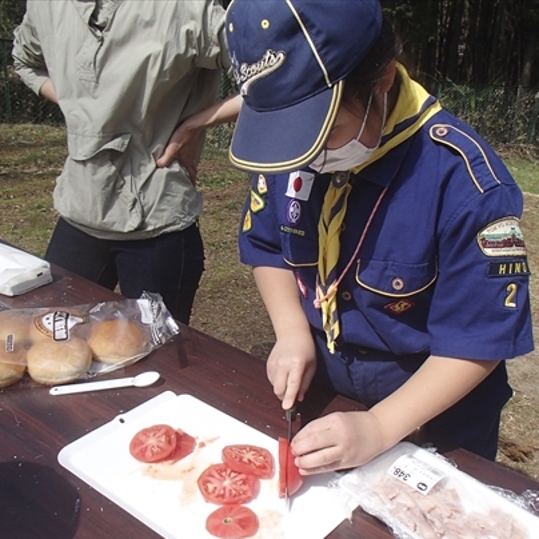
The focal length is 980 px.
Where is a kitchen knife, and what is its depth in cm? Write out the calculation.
Pixel: (288, 452)
Endpoints: (287, 511), (290, 408)
Size in pixels = sqrt((290 - 287)^2 + (511 - 408)^2) = 103 px
Physical size ≈ 12.9 cm
Distance from the camera = focal length * physical size / size in pixels = 980 * 12.9 / 103 = 122.7 cm
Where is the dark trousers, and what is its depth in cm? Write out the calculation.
Pixel: (395, 372)
Endpoints: (318, 358), (499, 423)
Size in pixels = sqrt((499 - 318)^2 + (423 - 358)^2) = 192 px
Physical size ≈ 26.4 cm
Distance from the camera = focal length * physical size / size in pixels = 980 * 26.4 / 192 = 134.8 cm
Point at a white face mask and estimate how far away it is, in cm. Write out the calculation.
Pixel: (347, 151)
Endpoints: (318, 172), (386, 104)
Size in pixels = sqrt((386 - 318)^2 + (172 - 104)^2) = 96 px
Physical size ≈ 11.5 cm
Distance from the camera = focal length * physical size / size in pixels = 980 * 11.5 / 96 = 117.4 cm
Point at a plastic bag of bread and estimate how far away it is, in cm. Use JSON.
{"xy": [60, 343], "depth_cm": 136.0}
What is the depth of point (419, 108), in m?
1.213
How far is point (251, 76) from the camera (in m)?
1.108
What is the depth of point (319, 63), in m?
1.071
